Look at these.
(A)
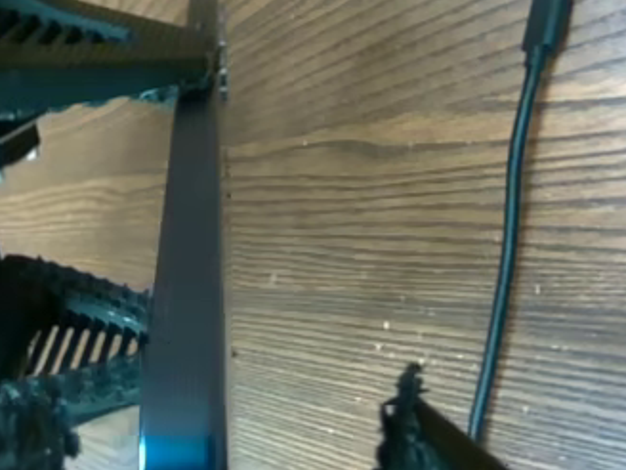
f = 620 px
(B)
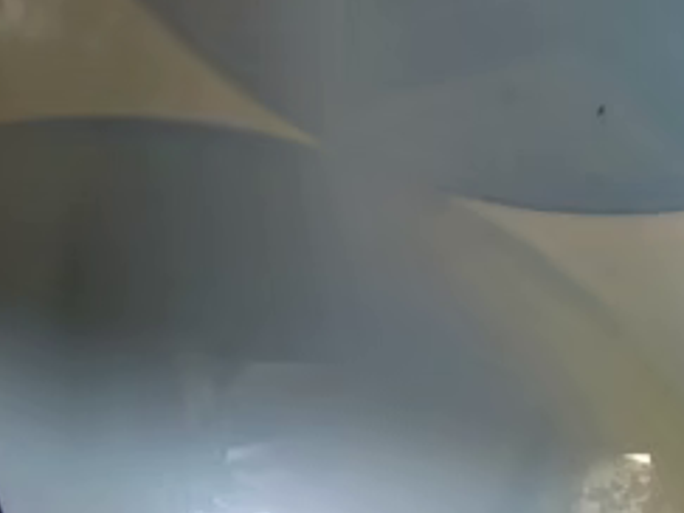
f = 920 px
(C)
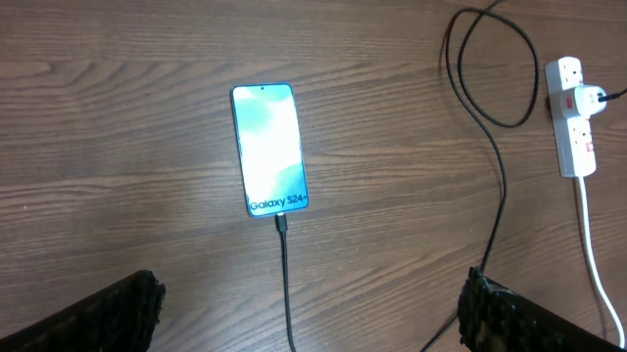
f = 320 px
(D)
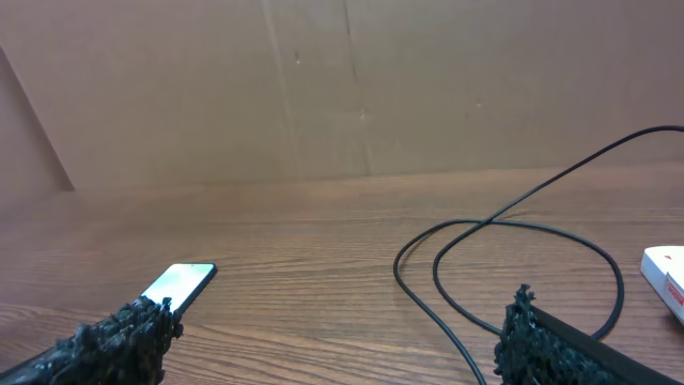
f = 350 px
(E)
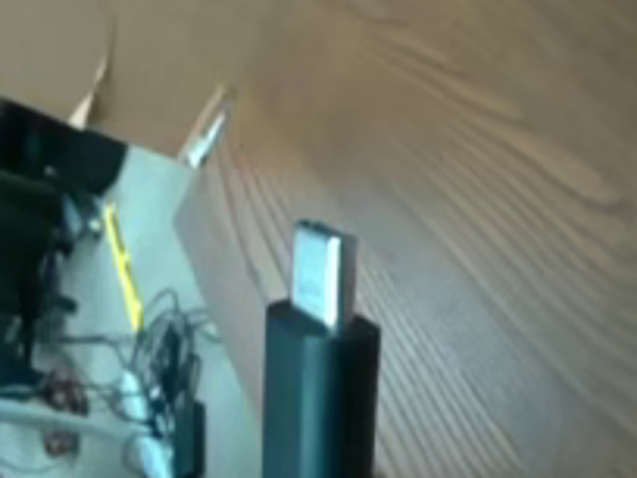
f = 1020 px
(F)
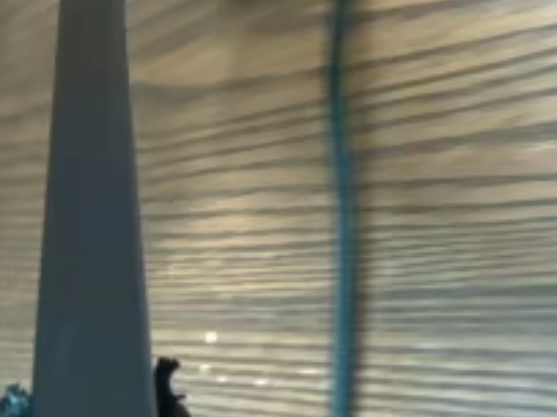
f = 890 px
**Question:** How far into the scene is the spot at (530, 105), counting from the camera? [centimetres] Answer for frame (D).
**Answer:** 53.0 cm.

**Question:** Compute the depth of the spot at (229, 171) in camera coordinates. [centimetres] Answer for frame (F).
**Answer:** 25.2 cm.

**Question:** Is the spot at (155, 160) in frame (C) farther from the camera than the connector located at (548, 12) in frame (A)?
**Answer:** Yes.

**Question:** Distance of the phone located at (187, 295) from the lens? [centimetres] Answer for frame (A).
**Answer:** 7.6 cm.

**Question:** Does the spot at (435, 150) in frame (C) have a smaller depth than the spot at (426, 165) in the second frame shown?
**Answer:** No.

